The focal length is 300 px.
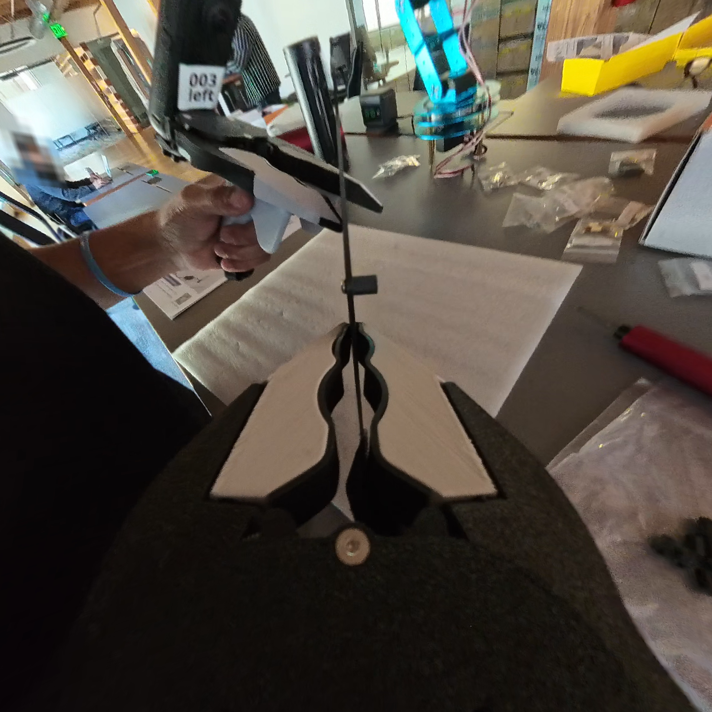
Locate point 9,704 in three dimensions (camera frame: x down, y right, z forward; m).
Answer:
(0.132, -0.132, 0.113)

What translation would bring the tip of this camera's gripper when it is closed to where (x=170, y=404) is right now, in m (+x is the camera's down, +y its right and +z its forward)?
(0.055, -0.151, 0.093)

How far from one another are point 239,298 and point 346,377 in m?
0.208

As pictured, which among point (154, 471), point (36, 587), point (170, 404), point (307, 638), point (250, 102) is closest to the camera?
point (307, 638)

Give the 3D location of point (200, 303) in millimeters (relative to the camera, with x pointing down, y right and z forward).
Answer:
(-69, -205, 394)

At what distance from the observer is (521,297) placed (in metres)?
0.262

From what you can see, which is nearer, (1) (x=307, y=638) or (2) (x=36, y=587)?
(1) (x=307, y=638)

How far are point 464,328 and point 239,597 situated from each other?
24.5 centimetres

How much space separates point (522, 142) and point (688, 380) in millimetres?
441

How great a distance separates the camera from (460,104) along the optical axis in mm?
408

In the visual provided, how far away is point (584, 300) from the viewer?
0.802 feet

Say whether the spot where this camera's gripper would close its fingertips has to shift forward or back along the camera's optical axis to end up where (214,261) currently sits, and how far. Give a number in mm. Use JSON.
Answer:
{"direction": "forward", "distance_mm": 140}

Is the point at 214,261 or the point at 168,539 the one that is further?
the point at 214,261

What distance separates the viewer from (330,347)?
0.113 meters

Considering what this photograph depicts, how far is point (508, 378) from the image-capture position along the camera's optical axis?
0.713 ft

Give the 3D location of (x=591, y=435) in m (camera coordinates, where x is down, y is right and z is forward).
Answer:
(0.048, 0.143, 0.181)

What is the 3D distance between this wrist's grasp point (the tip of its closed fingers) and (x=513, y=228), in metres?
0.277

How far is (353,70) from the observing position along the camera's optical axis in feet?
9.686

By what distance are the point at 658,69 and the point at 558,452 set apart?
180.6cm

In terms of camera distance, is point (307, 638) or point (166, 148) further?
point (166, 148)

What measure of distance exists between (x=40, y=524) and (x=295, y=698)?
0.651 ft

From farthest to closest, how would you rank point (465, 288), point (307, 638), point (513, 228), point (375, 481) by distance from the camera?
point (513, 228) > point (465, 288) > point (375, 481) > point (307, 638)

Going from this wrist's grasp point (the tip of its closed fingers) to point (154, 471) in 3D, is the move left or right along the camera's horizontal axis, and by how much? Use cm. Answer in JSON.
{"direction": "left", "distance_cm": 13.9}

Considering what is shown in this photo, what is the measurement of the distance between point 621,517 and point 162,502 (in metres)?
0.204

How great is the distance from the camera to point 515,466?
69mm

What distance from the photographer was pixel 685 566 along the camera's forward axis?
13.4 cm

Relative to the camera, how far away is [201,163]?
203 millimetres
